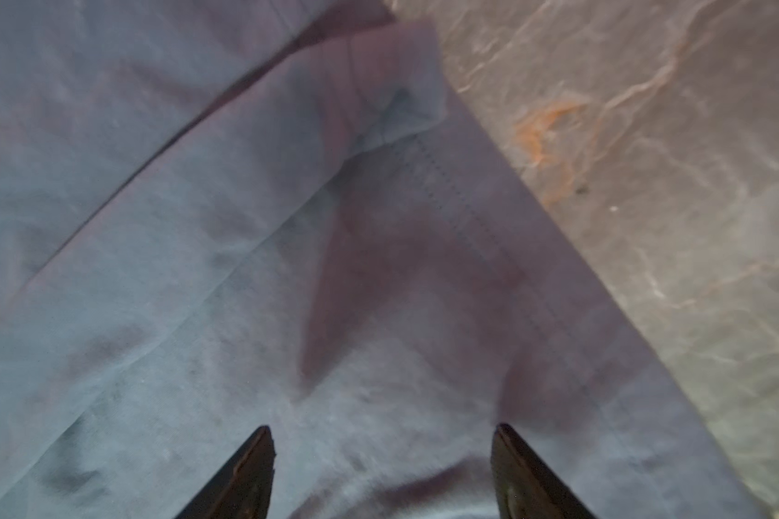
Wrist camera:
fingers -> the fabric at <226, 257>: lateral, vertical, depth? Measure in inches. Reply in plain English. Go 2.1 inches to the left, 1.8 inches up and 1.3 inches forward.
